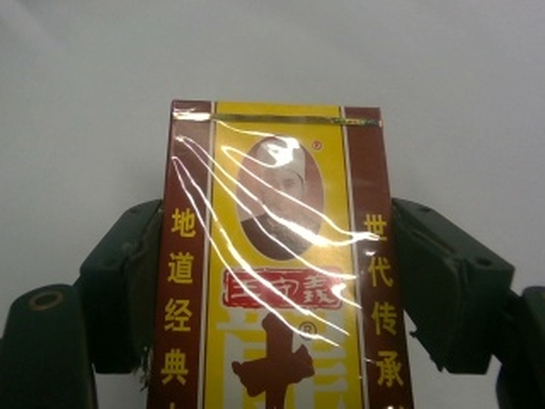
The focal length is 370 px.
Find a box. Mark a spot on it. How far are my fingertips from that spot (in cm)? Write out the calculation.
Where the fingertips would meet: at (272, 225), depth ~ 11.2 cm
Box: at (280, 314), depth ~ 8.0 cm
Ahead = object depth - fingertip depth = 8.0 - 11.2 = -3.2 cm
Right of the fingertips ~ -0.1 cm
Down from the fingertips ~ 1.7 cm
Distance = sqrt(ahead**2 + right**2 + down**2) = sqrt((-3.2)**2 + (-0.1)**2 + 1.7**2) = 3.6 cm
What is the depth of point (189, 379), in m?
0.075
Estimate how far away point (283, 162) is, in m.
0.091
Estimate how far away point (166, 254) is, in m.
0.084
